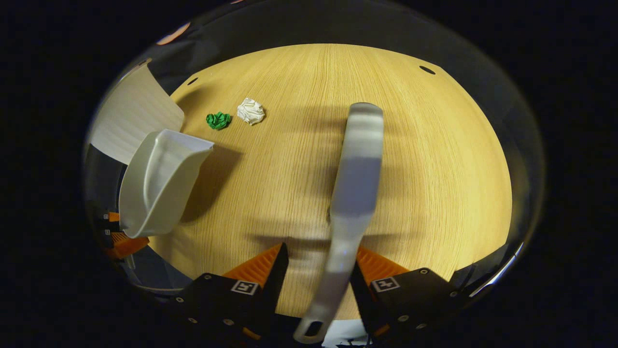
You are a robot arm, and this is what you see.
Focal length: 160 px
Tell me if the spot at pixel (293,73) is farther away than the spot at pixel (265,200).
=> yes
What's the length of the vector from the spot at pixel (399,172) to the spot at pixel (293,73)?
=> 10.2 inches
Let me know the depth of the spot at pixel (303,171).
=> 6.7 inches
